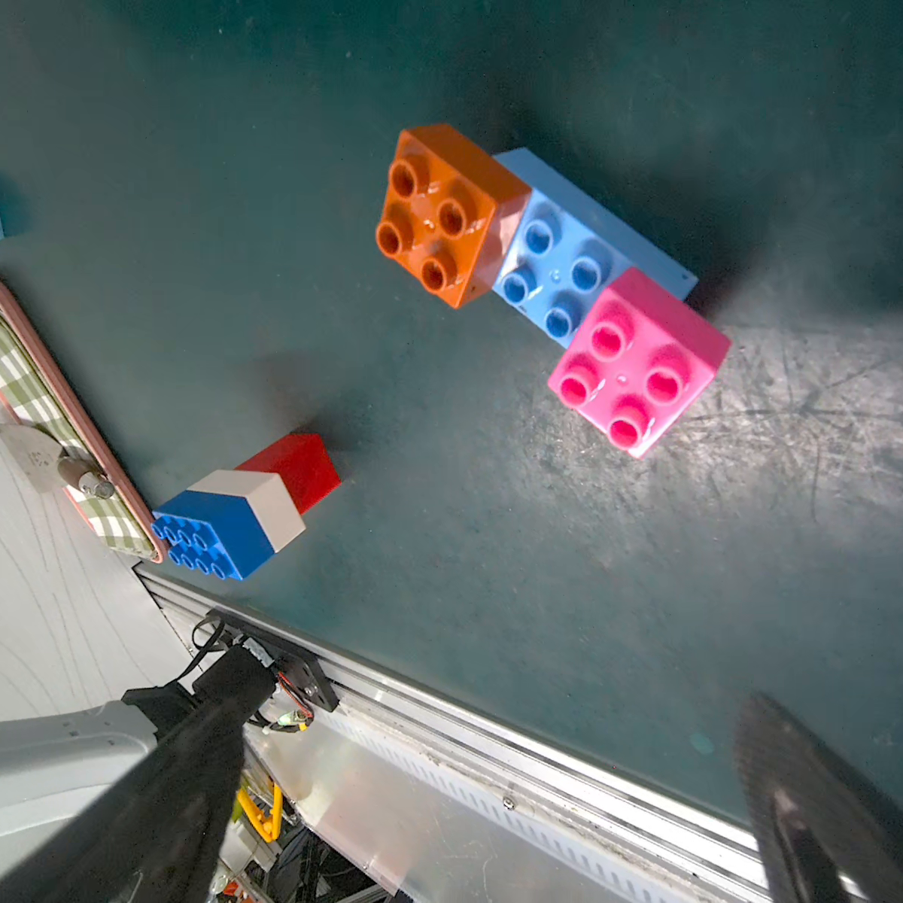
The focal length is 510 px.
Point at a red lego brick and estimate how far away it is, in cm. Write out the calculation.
Pixel: (296, 456)
Edges: (273, 444), (313, 506)
Apparent size = √((313 − 273)² + (506 − 444)²) = 74 px
Actual size ≈ 4.0 cm
Distance = focal length × actual size ÷ apparent size = 510 × 4.0 ÷ 74 = 27.6 cm
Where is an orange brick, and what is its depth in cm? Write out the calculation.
Pixel: (457, 199)
Edges: (387, 190), (510, 240)
Apparent size = √((510 − 387)² + (240 − 190)²) = 133 px
Actual size ≈ 3.5 cm
Distance = focal length × actual size ÷ apparent size = 510 × 3.5 ÷ 133 = 13.4 cm
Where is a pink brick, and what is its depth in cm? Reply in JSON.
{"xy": [643, 359], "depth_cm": 12.3}
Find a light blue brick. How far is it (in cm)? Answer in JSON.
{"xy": [573, 249], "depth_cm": 14.0}
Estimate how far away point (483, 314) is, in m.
0.190
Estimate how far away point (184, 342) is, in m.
0.325
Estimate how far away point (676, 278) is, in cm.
13.9
